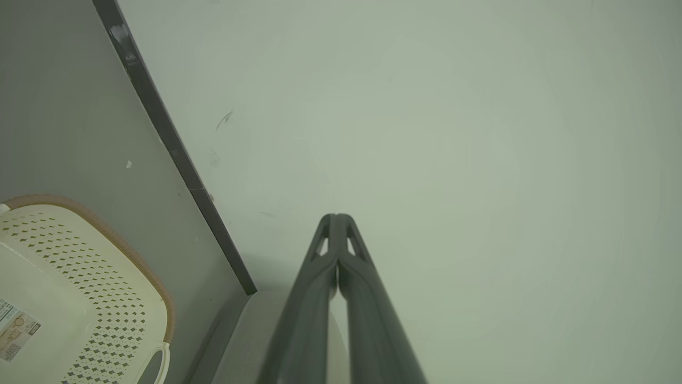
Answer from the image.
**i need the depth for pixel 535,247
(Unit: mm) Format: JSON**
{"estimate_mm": 605}

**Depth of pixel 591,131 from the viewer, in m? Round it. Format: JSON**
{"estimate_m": 0.45}

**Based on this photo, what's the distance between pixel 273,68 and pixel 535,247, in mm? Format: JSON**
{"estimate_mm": 700}

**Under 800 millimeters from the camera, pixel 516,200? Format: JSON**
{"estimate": true}

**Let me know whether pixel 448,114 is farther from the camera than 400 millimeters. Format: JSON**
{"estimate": true}

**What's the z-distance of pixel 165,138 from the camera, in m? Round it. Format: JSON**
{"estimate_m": 0.57}

